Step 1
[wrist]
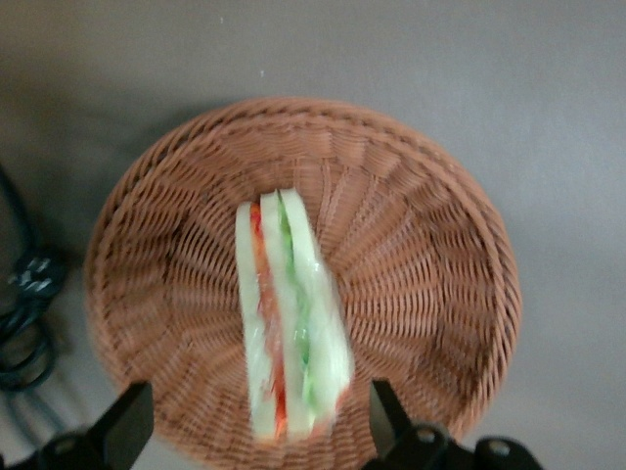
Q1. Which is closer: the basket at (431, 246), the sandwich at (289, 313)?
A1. The sandwich.

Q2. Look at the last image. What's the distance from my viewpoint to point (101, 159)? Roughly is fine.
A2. 29 centimeters.

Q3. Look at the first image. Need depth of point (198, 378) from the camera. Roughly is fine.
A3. 31 centimeters.

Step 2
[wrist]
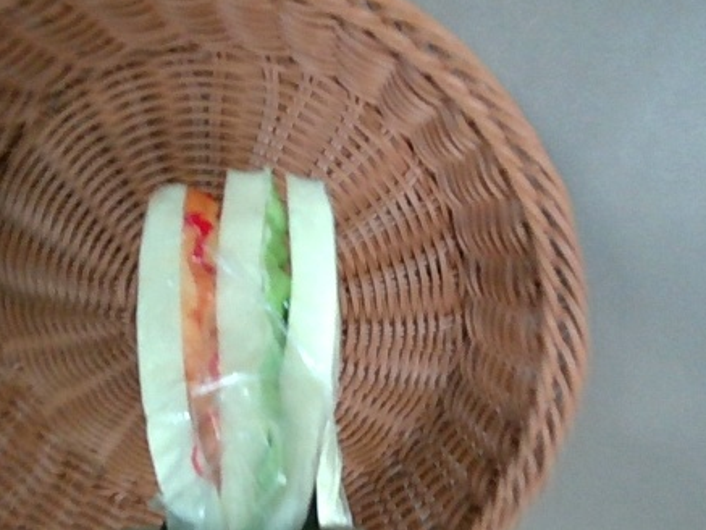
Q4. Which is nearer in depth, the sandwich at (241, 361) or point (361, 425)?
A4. The sandwich at (241, 361).

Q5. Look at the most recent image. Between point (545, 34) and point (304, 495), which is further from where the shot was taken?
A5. Point (545, 34).

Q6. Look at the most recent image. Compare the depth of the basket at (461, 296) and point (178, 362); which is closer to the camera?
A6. Point (178, 362).

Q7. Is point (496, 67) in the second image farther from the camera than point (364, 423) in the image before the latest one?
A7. No.

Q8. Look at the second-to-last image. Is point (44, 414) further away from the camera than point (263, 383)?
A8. Yes.

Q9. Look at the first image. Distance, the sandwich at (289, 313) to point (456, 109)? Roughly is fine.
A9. 18 centimeters.

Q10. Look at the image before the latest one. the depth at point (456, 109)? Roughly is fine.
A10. 27 centimeters.

